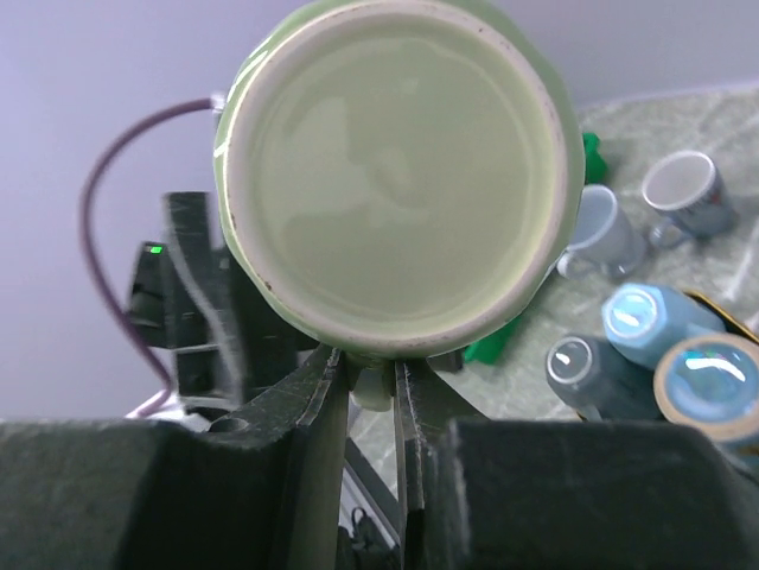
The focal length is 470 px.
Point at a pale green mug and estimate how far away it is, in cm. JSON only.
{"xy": [399, 165], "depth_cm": 9.6}
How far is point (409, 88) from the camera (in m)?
0.09
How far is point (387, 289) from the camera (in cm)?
10.4
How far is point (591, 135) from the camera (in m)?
0.65
